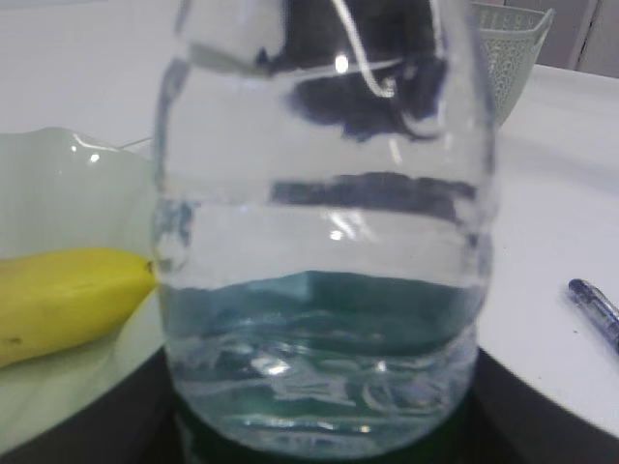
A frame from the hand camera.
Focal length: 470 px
(1) Between the spot at pixel (73, 276) and the spot at pixel (35, 89), which is nearer the lens? Reply in plain English.
Solution: The spot at pixel (73, 276) is closest.
(2) Compute the depth of the spot at pixel (506, 423) in camera coordinates. Measure in inches. Reply in plain English.
Solution: It's roughly 2.8 inches from the lens.
(3) Which is at a greater distance from the camera, the spot at pixel (116, 222) or the spot at pixel (496, 414)? Reply in plain English.
Solution: The farther one is the spot at pixel (116, 222).
(4) Depth comparison between the spot at pixel (581, 110) and the spot at pixel (575, 419): which is farther? Reply in plain English.
Solution: The more distant is the spot at pixel (581, 110).
